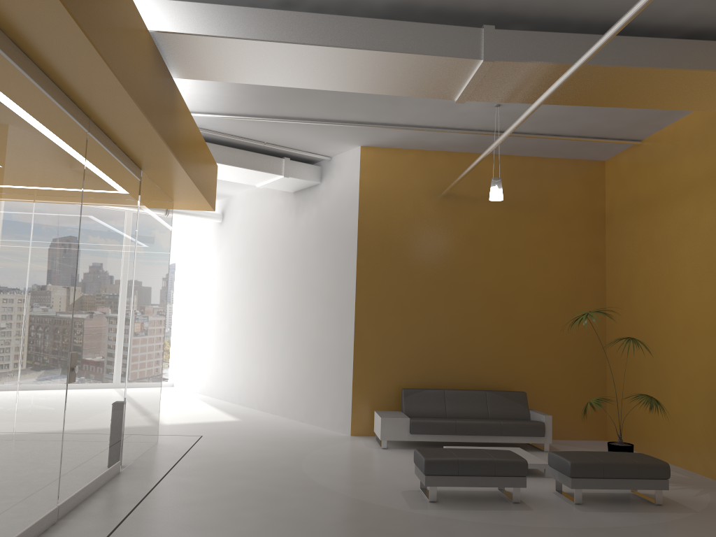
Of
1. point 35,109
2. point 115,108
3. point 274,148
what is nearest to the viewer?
point 35,109

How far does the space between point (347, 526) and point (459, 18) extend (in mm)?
4594

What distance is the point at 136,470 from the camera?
6674 millimetres

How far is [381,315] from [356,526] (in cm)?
478

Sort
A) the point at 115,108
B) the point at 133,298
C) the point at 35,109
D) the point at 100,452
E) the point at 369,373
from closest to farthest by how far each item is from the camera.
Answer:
1. the point at 35,109
2. the point at 115,108
3. the point at 100,452
4. the point at 133,298
5. the point at 369,373

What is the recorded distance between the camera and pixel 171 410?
11.6 meters

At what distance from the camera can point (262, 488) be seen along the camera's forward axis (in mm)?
6124

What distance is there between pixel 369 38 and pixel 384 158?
4.44 meters

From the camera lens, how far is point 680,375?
792 cm

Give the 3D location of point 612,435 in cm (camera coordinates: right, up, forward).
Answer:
(393, -257, 956)

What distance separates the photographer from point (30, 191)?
13.8ft

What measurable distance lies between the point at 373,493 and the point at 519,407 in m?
3.84

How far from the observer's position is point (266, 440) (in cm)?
873

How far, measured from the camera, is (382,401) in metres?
9.47

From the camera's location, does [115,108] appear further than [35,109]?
Yes

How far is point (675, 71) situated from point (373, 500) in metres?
4.87

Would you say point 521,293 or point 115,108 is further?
point 521,293

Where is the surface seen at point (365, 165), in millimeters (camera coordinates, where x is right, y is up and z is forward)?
(116, 1632, 9810)

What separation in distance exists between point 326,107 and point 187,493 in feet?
16.4

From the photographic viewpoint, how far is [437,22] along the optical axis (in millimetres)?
5847

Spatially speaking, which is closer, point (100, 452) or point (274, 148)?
point (100, 452)

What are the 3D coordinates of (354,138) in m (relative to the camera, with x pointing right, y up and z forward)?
(-0.05, 1.98, 9.47)

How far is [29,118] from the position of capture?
414 centimetres
